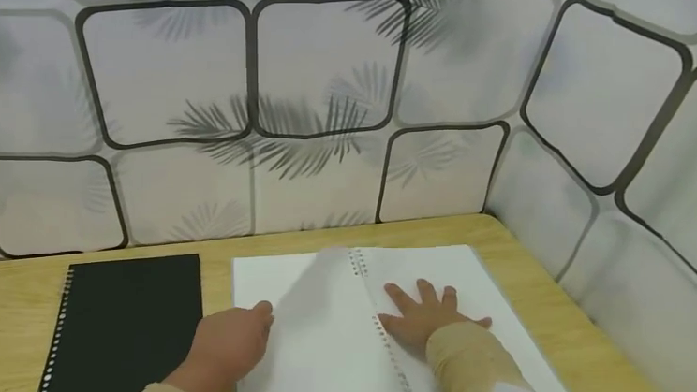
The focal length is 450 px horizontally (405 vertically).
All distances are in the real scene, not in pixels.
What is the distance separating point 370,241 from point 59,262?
46.0cm

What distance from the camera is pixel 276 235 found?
0.70 m

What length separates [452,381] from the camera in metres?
0.44

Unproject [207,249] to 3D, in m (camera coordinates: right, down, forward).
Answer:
(-0.209, 0.090, 0.655)

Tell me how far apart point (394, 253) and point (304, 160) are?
20.1cm

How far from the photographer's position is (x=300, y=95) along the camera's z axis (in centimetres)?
57.3

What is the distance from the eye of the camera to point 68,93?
1.504 feet

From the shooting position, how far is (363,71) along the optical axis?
0.58 m

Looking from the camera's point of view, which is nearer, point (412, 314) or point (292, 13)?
point (292, 13)

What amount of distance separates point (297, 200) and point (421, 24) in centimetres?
31.3

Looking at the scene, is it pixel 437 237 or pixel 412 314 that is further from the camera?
pixel 437 237

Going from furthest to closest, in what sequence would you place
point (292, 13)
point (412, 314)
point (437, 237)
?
1. point (437, 237)
2. point (412, 314)
3. point (292, 13)

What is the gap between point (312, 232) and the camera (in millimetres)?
714

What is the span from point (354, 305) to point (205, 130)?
0.32 m

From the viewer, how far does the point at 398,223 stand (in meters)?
0.77

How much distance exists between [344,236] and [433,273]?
13.7 centimetres

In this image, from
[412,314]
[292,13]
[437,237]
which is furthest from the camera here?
[437,237]

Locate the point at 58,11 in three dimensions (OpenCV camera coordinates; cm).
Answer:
(-29.4, -21.0, 40.0)

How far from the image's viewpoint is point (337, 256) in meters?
0.67

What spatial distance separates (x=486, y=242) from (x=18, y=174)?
0.68 meters

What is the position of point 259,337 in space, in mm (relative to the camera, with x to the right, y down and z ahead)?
(-95, 167, 480)

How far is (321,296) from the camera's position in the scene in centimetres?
61.4
